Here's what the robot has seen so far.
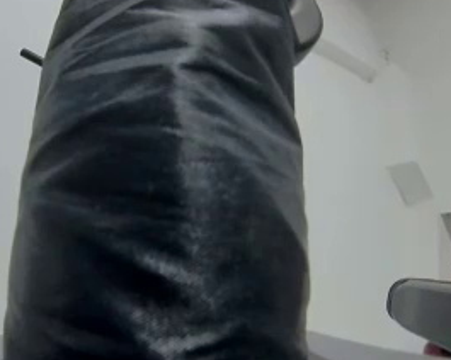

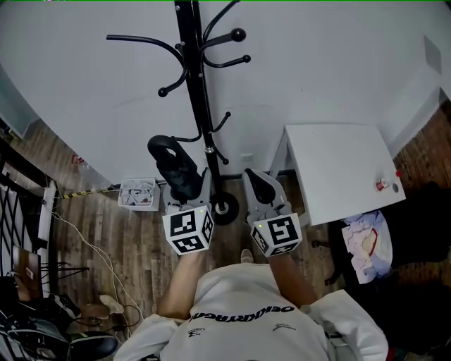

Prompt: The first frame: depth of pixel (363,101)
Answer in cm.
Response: Along the camera's viewing axis, pixel (363,101) is 133.8 cm out.

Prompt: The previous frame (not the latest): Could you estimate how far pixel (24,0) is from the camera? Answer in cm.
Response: The depth of pixel (24,0) is 59.8 cm.

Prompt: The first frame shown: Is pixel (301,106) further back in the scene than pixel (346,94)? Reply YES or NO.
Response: NO.

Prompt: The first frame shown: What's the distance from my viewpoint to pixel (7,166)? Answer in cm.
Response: Pixel (7,166) sits 47.9 cm from the camera.

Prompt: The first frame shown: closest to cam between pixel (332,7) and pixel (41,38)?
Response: Out of pixel (332,7) and pixel (41,38), closest to the camera is pixel (41,38).

